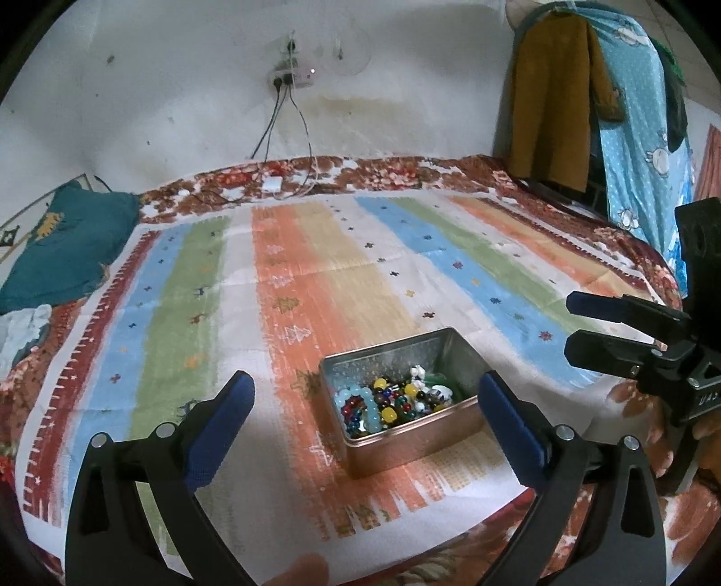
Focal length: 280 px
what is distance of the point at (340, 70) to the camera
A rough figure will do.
86 cm
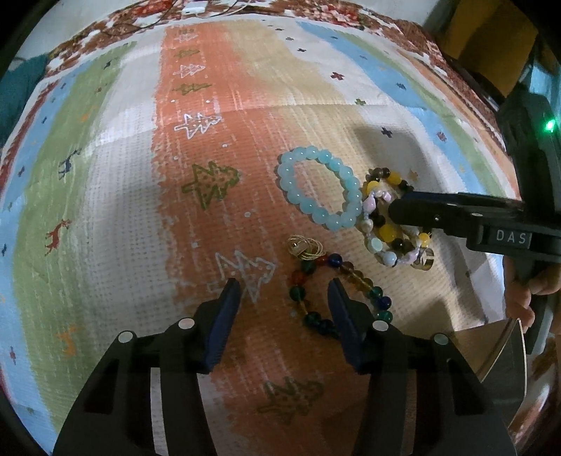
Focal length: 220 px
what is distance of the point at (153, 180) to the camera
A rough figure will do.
14 cm
